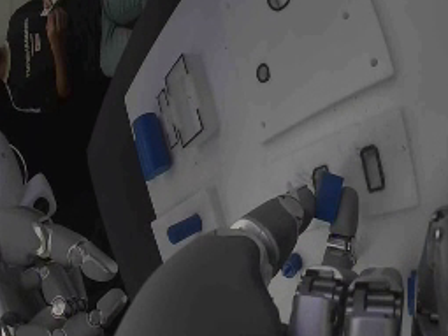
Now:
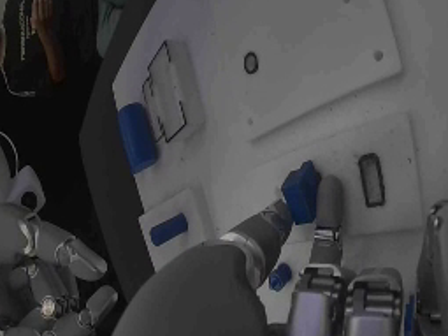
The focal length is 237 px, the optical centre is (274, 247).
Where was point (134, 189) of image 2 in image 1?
[146, 196]
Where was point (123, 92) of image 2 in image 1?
[136, 103]
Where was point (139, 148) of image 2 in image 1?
[154, 155]
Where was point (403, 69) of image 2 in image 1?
[395, 72]
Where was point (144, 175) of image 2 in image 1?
[158, 181]
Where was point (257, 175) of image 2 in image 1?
[269, 172]
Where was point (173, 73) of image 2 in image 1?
[189, 83]
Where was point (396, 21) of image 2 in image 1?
[387, 32]
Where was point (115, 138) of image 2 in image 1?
[126, 148]
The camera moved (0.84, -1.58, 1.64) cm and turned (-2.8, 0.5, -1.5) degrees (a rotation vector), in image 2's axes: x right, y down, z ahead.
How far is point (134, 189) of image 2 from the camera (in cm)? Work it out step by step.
Same point in image 1: (146, 196)
Lens distortion: too large to triangulate
Estimated depth ≈ 31.9 cm
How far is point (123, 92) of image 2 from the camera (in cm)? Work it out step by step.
Same point in image 1: (136, 103)
Lens distortion: too large to triangulate
Estimated depth ≈ 25.4 cm
